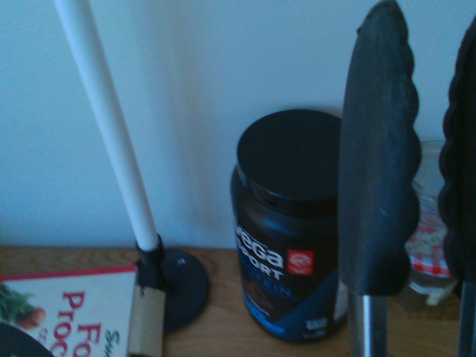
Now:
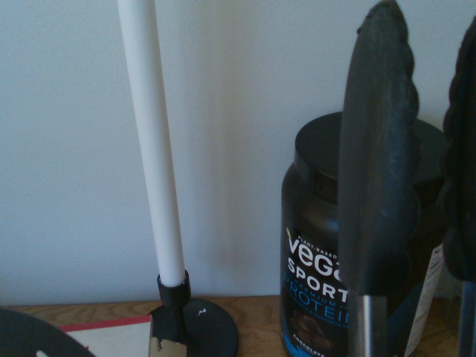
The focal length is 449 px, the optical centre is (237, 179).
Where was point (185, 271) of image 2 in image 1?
[158, 237]
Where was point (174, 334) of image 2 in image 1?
[155, 282]
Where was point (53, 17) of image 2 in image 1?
[26, 26]
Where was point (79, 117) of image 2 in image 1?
[60, 107]
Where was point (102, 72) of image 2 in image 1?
[75, 71]
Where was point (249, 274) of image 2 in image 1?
[222, 232]
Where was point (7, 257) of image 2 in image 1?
[16, 212]
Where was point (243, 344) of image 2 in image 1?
[212, 292]
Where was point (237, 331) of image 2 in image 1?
[208, 281]
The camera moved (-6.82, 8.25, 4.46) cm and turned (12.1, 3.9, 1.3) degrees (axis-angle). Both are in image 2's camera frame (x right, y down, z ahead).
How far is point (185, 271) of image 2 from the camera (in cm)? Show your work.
Same point in image 1: (158, 237)
Lens distortion: small
With the camera's turn undone = (158, 237) rotated by (-12.1, -3.9, -1.3) degrees = (123, 342)
Shift in y = 342 - 271 = 71 px
Pixels from centre = 342 - 179 = 163 px
Depth = (focal length * move down - pixels from centre * move ahead) / shift = (449 * 8.25 - 163 * 4.46) / 71 = (3704.25 - 726.98) / 71 = 2977.27 / 71 = 41.9 cm
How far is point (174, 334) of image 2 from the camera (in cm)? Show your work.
Same point in image 1: (155, 282)
Lens distortion: small
With the camera's turn undone = (155, 282) rotated by (-12.1, -3.9, -1.3) degrees = (119, 394)
Shift in y = 394 - 334 = 60 px
Pixels from centre = 394 - 179 = 215 px
Depth = (focal length * move down - pixels from centre * move ahead) / shift = (449 * 8.25 - 215 * 4.46) / 60 = (3704.25 - 958.9) / 60 = 2745.35 / 60 = 45.8 cm
